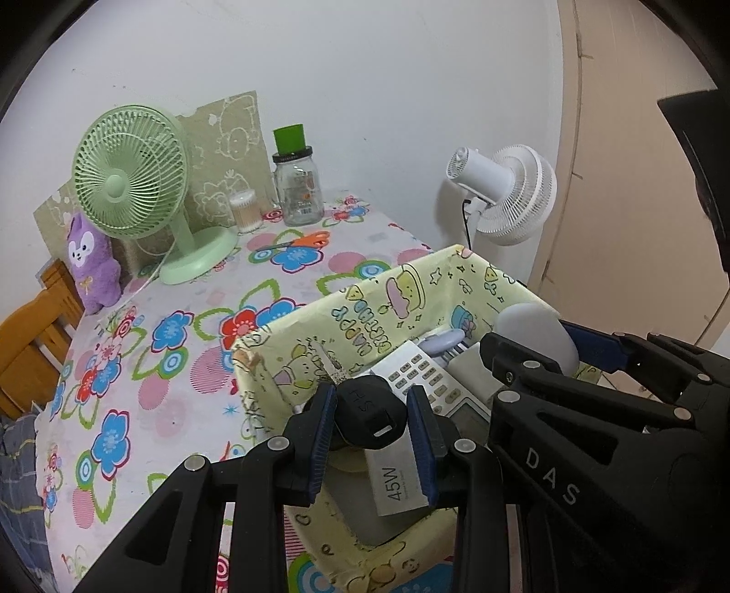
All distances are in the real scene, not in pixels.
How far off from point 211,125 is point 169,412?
51.7 centimetres

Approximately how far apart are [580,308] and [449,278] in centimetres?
114.2

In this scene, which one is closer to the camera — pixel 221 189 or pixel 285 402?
pixel 285 402

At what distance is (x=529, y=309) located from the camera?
0.13 meters

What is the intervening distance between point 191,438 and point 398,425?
0.721 ft

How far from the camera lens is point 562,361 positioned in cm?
11.8

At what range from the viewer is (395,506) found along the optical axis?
0.14m

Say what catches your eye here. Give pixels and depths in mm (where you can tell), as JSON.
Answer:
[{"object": "flowered tablecloth", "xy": [151, 365], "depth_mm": 279}, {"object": "green desk fan", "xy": [132, 182]}, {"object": "cotton-swab tub", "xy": [243, 210], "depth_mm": 473}, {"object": "purple plush", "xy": [91, 269]}, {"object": "wooden chair", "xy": [32, 337]}, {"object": "green lid", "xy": [289, 139], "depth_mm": 382}]

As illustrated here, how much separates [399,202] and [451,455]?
73.1cm

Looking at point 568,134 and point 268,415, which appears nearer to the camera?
point 268,415

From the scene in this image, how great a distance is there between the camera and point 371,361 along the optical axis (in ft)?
0.77

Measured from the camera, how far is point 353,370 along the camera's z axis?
0.749 ft

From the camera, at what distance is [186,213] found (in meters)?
0.48

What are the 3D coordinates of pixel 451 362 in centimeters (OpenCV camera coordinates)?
(6.7, 3.5, 21.8)

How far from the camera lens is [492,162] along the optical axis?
55.2cm

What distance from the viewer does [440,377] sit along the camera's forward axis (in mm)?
211

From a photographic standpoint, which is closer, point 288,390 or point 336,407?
point 336,407

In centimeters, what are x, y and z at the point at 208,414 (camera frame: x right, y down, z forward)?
(-15.7, 9.4, 23.3)
